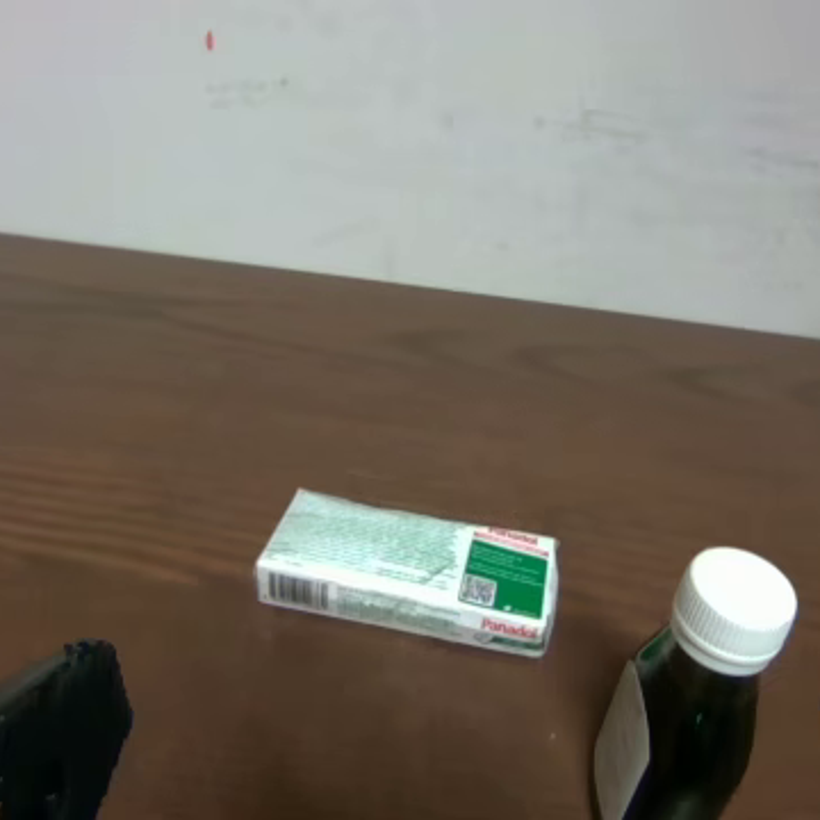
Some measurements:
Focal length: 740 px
range to the white cap:
193 millimetres
grip width for the green-and-white box:
48 millimetres
real length of the green-and-white box:
121 millimetres
camera depth of the green-and-white box:
304 millimetres
